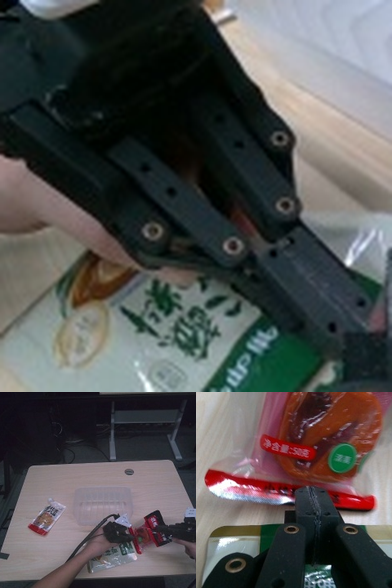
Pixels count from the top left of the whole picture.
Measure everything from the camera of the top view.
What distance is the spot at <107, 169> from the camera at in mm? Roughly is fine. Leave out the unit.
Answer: 211
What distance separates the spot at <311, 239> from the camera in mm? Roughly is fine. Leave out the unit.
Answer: 211
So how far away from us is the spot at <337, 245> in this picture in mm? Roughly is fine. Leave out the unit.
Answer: 257
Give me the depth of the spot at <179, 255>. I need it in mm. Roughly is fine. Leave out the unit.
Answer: 212
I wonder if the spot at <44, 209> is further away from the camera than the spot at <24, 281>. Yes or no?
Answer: no
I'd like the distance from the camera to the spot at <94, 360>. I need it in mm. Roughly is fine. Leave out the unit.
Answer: 289
